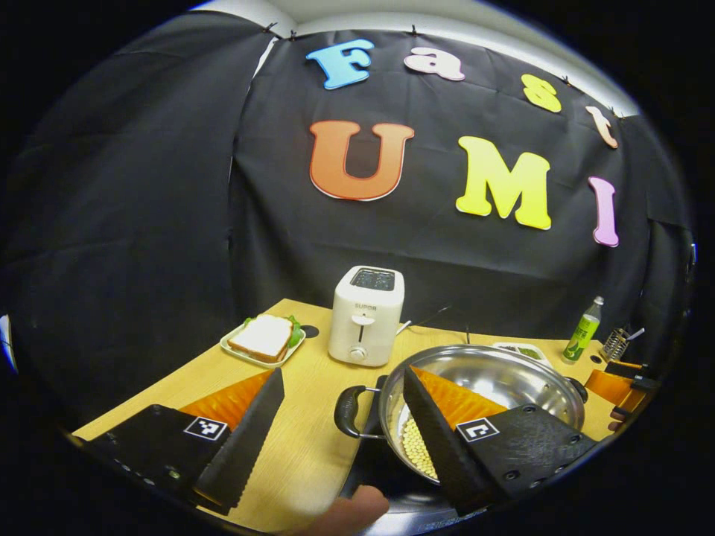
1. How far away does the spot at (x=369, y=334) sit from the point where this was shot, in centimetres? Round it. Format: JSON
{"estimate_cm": 38}
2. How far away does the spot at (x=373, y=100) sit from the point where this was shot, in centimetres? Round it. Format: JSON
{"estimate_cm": 57}
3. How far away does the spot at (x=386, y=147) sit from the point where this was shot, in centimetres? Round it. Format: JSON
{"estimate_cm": 61}
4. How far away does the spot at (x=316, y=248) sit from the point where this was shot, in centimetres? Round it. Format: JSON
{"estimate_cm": 68}
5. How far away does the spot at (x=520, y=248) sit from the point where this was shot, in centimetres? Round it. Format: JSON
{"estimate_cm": 61}
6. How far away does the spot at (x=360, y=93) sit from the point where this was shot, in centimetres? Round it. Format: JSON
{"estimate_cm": 57}
